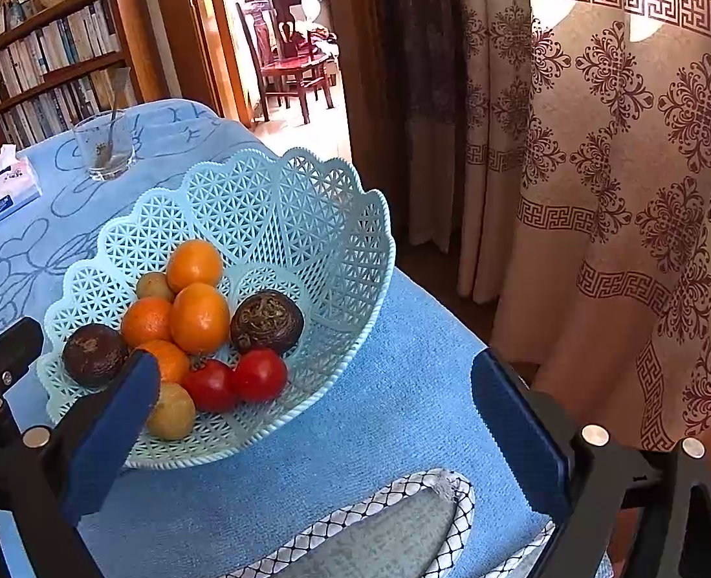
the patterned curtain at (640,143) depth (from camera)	14 in.
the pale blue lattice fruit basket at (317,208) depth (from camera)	9 in.
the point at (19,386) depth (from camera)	8 in.
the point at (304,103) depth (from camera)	99 in.
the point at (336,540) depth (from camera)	5 in.
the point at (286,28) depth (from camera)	101 in.
